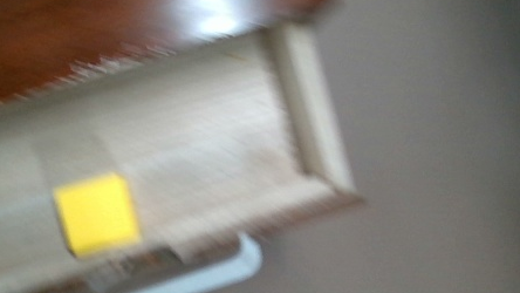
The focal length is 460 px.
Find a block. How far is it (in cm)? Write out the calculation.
Position in the image: (97, 215)
Edge pixels: (61, 225), (133, 205)
Span in the image = √((133 − 61)² + (225 − 205)²) = 75 px
Physical span ≈ 5.7 cm
Distance = focal length × physical span ÷ span in the image = 460 × 5.7 ÷ 75 = 35.0 cm
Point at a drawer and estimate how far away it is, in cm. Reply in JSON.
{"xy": [298, 130], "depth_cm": 38.2}
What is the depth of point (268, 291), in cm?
51.7
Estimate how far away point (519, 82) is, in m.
0.541
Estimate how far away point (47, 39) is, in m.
0.283
